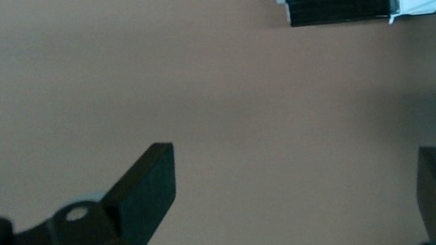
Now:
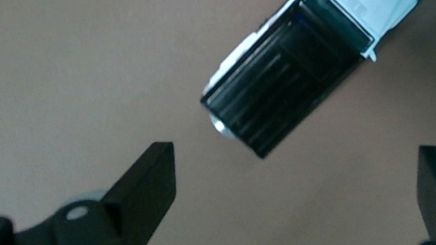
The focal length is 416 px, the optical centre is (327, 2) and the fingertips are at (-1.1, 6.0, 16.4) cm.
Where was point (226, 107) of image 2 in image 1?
out of view
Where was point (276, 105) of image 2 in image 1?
[324, 4]
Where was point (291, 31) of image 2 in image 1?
out of view
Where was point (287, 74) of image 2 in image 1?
out of view
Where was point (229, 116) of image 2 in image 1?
out of view
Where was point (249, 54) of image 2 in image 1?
out of view
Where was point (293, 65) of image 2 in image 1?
out of view
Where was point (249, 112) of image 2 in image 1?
out of view
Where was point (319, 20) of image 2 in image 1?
out of view
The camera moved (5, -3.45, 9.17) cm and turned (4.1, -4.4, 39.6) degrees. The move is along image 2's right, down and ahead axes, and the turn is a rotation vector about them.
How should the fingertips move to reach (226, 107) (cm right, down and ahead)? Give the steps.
In image 1: out of view, so can't triangulate
Depth ≈ 19.6 cm
Right of the camera = (x - centre x) * depth / focal length = (226 - 327) * 19.6 / 416 = -4.8 cm
Down from the camera = (y - centre y) * depth / focal length = (107 - 2) * 19.6 / 416 = 4.9 cm
Offset = (right, down, depth) - fingertips = (-4.8, 4.9, 19.6) - (-1.1, 6.0, 16.4) = (-3.7, -1.1, 3.2) cm
Between the fingers? no
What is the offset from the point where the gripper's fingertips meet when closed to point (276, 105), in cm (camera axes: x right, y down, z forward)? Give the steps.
In image 1: (324, 4)
Lens distortion: small
Without the rotation = (324, 4) rotated by (-4.1, 4.4, -39.6) degrees = (365, 22)
Shift in x = 365 - 276 = 89 px
Pixels from centre = 365 - 327 = 38 px
Depth = (focal length * move right - pixels from centre * move ahead) / shift = (416 * 5 - 38 * 9.17) / 89 = (2080 - 348.46) / 89 = 1731.54 / 89 = 19.5 cm
Right of the camera = (x - centre x) * depth / focal length = (276 - 327) * 19.5 / 416 = -2.4 cm
Down from the camera = (y - centre y) * depth / focal length = (105 - 2) * 19.5 / 416 = 4.8 cm
Offset = (right, down, depth) - fingertips = (-2.4, 4.8, 19.5) - (-1.1, 6.0, 16.4) = (-1.3, -1.2, 3.1) cm
Between the fingers? no
